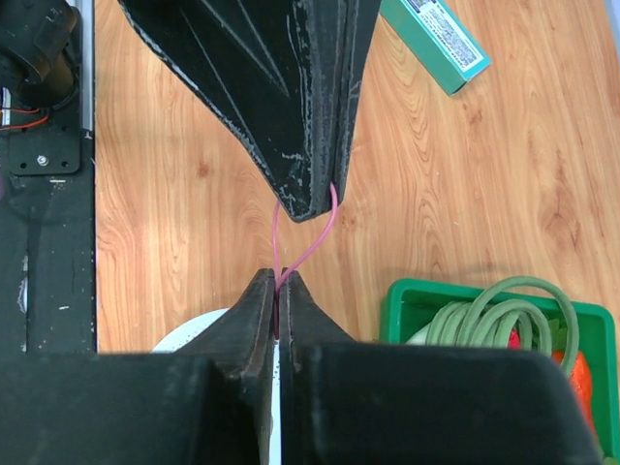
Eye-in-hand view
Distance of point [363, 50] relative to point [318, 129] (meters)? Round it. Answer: About 0.02 m, straight-line.
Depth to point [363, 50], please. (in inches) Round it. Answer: About 4 in.
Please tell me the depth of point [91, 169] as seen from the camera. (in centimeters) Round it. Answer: 43 cm or so.
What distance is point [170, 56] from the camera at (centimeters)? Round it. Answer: Its depth is about 11 cm.
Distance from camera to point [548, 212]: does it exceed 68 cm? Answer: no
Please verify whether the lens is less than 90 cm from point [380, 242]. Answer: yes
